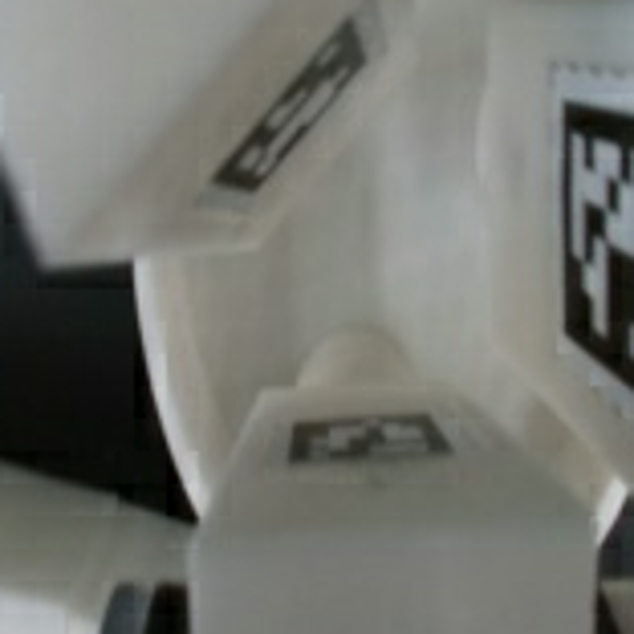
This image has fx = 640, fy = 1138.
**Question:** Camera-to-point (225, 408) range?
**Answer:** approx. 14 cm

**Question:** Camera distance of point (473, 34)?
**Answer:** approx. 13 cm

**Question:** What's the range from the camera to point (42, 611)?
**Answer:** approx. 13 cm

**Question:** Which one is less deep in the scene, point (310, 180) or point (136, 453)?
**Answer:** point (310, 180)

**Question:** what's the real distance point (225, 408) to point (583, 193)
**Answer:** approx. 8 cm

